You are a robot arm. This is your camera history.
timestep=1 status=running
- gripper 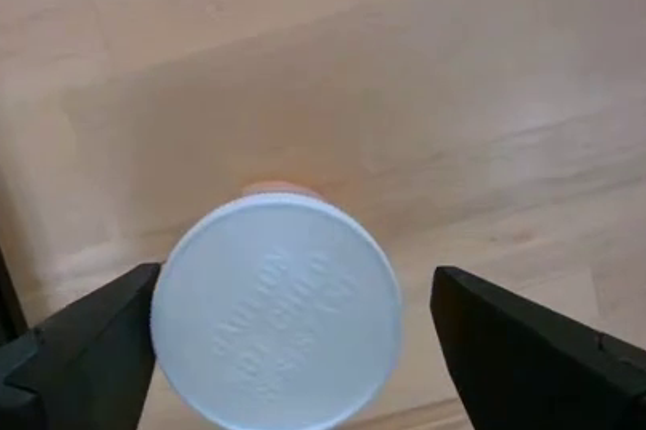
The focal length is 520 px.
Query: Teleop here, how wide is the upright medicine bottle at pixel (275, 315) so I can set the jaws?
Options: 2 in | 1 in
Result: 2 in
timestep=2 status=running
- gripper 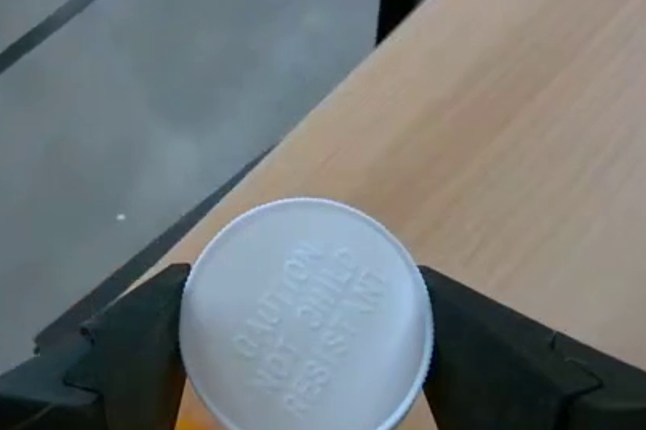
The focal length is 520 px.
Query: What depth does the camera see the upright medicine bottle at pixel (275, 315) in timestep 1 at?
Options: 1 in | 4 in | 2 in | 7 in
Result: 4 in
